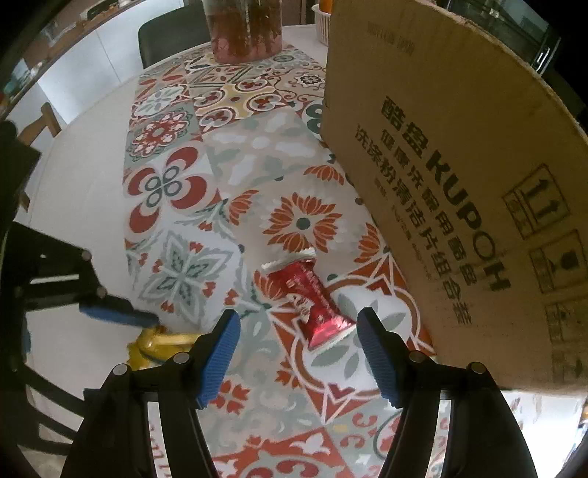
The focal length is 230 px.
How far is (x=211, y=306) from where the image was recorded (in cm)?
14.8

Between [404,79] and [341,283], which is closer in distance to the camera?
[404,79]

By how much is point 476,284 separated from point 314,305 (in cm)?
9.0

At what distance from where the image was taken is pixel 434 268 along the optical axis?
11.2cm

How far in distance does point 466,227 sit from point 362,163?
0.296 feet

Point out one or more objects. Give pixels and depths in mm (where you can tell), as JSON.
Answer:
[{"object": "glass vase", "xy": [244, 29]}, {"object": "mat", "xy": [257, 154], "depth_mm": 189}, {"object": "chair", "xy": [169, 33]}, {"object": "tall cardboard box", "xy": [459, 183], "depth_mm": 72}, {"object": "red snack packet", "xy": [312, 301], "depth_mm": 132}]

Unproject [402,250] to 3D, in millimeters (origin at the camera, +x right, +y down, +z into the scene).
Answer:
(71, -2, 142)

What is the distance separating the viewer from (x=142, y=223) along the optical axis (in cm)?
16.8

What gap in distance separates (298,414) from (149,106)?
1.322 ft

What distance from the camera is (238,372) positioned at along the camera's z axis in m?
0.135

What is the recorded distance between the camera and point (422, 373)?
0.064 m

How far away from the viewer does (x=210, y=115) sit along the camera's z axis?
0.688 ft

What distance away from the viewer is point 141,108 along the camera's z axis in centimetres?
22.6

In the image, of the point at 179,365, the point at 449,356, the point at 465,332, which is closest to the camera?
the point at 179,365

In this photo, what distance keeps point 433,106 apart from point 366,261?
0.115m

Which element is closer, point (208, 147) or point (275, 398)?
point (275, 398)

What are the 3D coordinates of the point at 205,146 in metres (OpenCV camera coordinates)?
(-0.090, -0.106, 0.193)

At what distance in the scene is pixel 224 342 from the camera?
0.308ft
